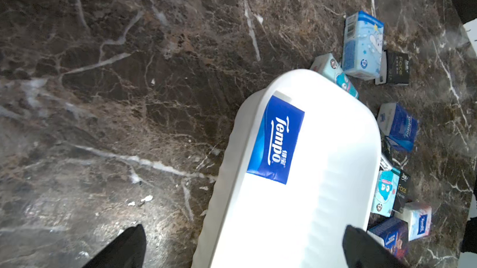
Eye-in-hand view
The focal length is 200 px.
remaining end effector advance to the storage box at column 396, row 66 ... 0.243 m
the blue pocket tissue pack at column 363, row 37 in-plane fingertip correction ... right 0.146 m; up 0.070 m
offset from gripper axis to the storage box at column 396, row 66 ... right 0.226 m; up 0.029 m
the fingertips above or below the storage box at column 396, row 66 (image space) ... below
